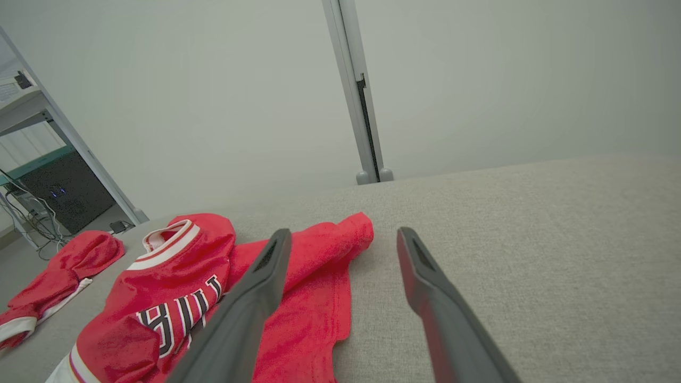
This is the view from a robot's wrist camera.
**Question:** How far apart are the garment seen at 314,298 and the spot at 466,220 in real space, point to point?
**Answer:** 19.7 centimeters

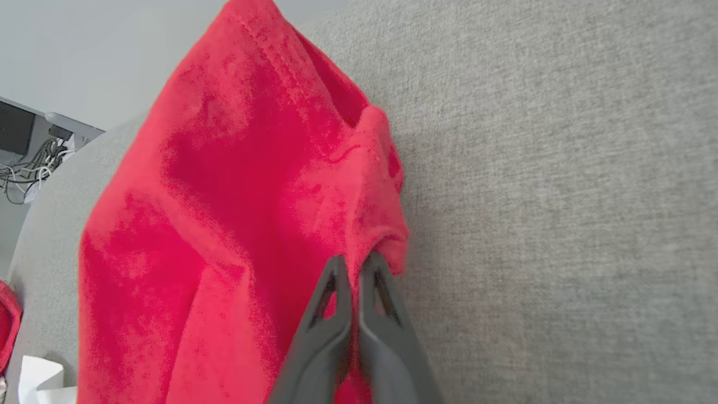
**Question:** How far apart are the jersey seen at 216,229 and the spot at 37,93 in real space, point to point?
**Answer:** 100.5 centimeters

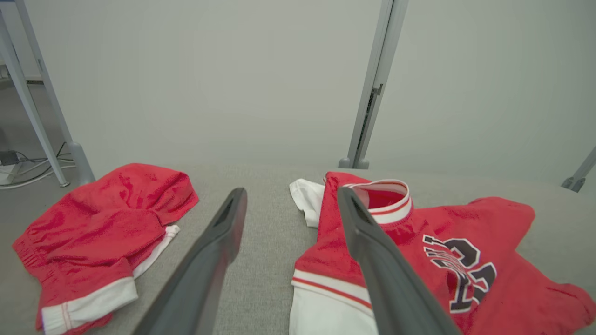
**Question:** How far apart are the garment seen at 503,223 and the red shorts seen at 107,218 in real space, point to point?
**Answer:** 46.8 centimeters

